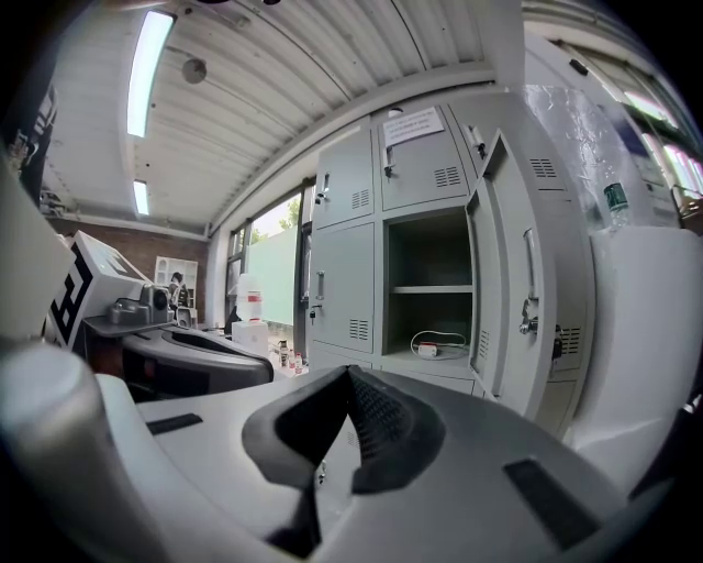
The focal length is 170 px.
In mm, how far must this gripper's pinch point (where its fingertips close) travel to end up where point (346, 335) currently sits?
454

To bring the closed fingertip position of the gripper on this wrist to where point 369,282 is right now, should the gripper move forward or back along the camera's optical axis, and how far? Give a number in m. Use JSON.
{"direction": "forward", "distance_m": 0.404}

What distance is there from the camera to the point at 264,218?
8.161ft

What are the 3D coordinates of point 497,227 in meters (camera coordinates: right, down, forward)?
(0.254, -0.099, 0.227)

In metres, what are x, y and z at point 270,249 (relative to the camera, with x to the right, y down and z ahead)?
(-1.167, -0.501, 2.237)

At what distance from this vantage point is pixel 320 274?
24.47 inches

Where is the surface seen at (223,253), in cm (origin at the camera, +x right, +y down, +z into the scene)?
(-278.6, -66.0, 306.7)

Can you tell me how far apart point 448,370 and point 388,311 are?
0.771 ft

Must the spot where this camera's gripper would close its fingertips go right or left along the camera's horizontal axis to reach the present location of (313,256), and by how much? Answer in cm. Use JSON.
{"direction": "left", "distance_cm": 14.6}

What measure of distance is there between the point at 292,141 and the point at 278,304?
198.3cm

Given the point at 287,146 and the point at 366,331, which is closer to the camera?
the point at 366,331

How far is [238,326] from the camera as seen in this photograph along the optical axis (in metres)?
1.350

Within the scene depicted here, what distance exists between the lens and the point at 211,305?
294.7 cm

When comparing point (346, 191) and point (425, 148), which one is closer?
point (425, 148)

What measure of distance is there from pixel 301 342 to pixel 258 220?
7.407ft

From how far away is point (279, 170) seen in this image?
1.757 m

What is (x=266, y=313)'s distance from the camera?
2.203m

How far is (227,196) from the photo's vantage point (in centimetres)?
239.3

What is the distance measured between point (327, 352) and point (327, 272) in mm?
297

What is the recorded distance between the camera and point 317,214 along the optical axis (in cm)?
66.2

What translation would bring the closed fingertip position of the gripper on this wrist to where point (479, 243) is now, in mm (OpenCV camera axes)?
(311, -149, 226)

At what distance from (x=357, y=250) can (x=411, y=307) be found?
459mm

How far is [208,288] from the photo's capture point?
316.7cm

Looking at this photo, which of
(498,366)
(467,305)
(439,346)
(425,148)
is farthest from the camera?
(467,305)

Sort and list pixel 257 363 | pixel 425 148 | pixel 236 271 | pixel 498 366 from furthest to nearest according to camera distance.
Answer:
1. pixel 236 271
2. pixel 425 148
3. pixel 498 366
4. pixel 257 363

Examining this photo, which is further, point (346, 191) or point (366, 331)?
point (346, 191)

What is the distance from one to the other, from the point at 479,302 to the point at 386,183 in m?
0.455
